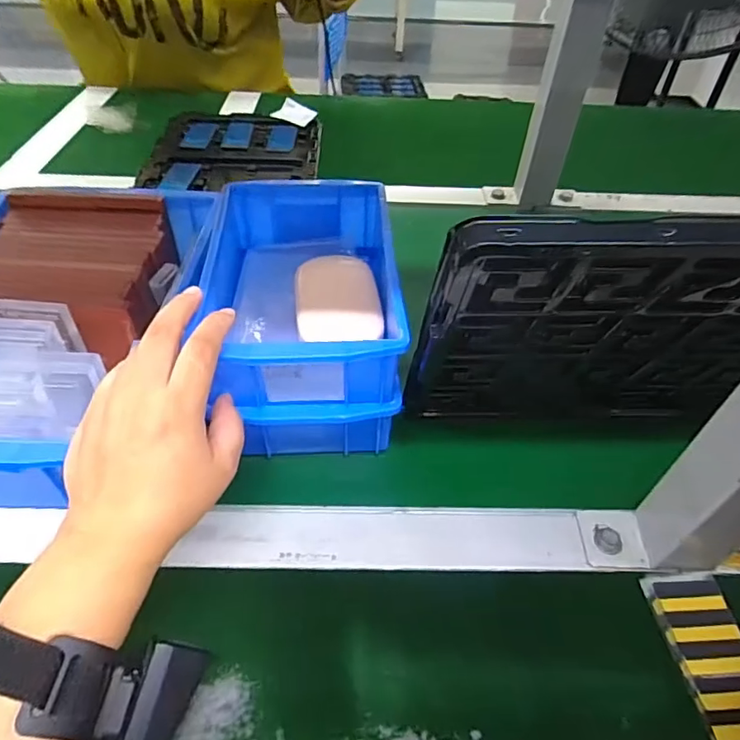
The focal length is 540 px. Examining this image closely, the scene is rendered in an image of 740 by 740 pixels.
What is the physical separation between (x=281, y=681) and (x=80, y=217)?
0.42 meters

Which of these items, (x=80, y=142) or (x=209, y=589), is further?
(x=80, y=142)

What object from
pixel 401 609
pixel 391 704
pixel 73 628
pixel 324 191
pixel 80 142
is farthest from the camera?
pixel 80 142

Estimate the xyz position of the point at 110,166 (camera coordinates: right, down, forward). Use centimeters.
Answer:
(-33.6, -26.4, 68.3)

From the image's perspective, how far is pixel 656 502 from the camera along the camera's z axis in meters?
0.34

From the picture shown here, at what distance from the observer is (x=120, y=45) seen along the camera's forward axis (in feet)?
2.60

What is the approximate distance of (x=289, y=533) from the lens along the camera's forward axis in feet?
1.19

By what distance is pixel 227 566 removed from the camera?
0.34 m

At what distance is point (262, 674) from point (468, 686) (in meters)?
0.12

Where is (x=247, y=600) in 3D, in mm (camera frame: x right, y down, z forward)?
(-74, 138, 329)

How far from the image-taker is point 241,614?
32.5cm

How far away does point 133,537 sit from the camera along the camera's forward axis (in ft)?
0.85

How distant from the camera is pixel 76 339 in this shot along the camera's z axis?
393 mm

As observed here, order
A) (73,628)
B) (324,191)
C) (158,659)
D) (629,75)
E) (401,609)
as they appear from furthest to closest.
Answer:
(629,75) > (324,191) > (401,609) > (158,659) > (73,628)

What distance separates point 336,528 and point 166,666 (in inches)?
5.08

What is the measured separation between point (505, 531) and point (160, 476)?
22.8cm

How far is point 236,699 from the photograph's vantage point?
29.7cm

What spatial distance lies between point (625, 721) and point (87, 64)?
1.02 metres

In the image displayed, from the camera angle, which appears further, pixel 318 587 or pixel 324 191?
pixel 324 191

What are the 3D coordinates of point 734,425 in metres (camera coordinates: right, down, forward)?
(0.183, 0.028, 0.270)

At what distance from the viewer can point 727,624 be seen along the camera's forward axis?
0.33m

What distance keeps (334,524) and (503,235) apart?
0.23 meters
